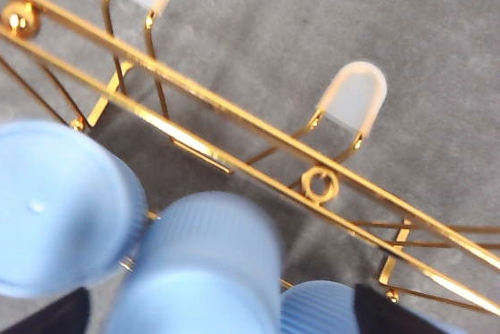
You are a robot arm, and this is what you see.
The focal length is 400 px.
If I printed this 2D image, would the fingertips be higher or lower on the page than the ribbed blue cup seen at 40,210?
lower
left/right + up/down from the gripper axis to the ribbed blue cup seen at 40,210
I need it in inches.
left 2.3 in; up 1.0 in
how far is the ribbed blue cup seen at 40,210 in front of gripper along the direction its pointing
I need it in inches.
0.5 in
